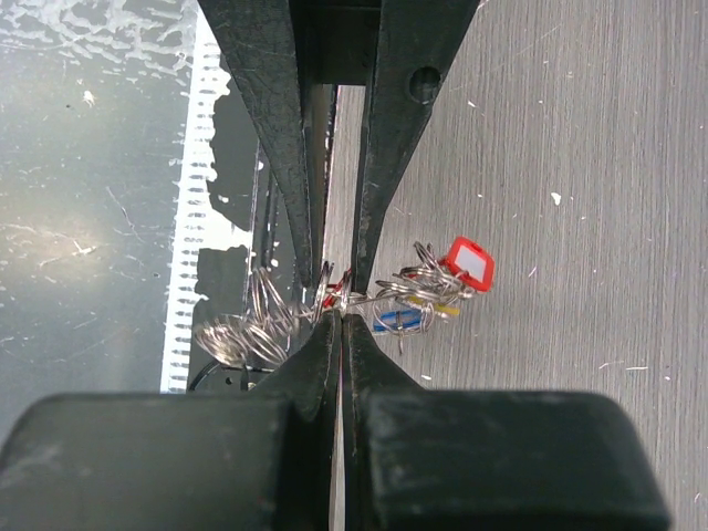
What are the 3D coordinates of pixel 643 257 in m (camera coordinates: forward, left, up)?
(0.354, -0.243, 0.011)

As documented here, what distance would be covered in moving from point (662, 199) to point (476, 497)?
1.368 ft

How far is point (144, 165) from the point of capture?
383 millimetres

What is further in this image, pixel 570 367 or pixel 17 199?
pixel 17 199

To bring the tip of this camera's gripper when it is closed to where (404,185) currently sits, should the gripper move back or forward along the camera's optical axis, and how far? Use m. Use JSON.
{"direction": "forward", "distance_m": 0.220}

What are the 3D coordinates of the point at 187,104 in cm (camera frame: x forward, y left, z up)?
(38.3, 14.2, 14.7)

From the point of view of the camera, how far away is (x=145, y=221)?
15.00 inches

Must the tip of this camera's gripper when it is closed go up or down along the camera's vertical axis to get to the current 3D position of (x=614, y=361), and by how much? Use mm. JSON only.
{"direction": "down", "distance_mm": 57}

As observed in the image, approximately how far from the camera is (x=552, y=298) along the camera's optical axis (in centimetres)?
35.8

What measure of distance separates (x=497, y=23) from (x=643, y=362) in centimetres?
30.9

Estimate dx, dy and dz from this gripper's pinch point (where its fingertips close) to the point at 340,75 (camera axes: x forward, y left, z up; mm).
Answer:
(1, 1, 85)

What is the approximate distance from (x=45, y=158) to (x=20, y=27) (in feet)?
0.409

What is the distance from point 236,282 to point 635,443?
0.361 meters

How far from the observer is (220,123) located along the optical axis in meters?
0.380

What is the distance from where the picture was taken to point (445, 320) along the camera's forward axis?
1.189 ft

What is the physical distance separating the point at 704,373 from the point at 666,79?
244 millimetres

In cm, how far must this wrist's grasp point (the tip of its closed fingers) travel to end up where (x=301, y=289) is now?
22.6

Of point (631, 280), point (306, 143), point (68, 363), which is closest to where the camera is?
point (306, 143)

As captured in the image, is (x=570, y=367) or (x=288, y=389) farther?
(x=570, y=367)

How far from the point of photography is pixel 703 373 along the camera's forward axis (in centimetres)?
34.8

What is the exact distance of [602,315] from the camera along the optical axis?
0.355 metres

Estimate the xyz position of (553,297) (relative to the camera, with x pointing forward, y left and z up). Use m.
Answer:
(0.358, -0.170, -0.022)

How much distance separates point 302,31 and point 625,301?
0.356 meters

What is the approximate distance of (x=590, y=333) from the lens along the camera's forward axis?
1.164 ft

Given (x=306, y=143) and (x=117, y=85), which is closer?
(x=306, y=143)

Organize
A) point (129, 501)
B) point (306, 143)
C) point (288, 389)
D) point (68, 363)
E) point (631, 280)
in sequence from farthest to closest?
point (68, 363) > point (631, 280) > point (306, 143) > point (288, 389) > point (129, 501)

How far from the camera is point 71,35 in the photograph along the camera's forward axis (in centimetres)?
39.1
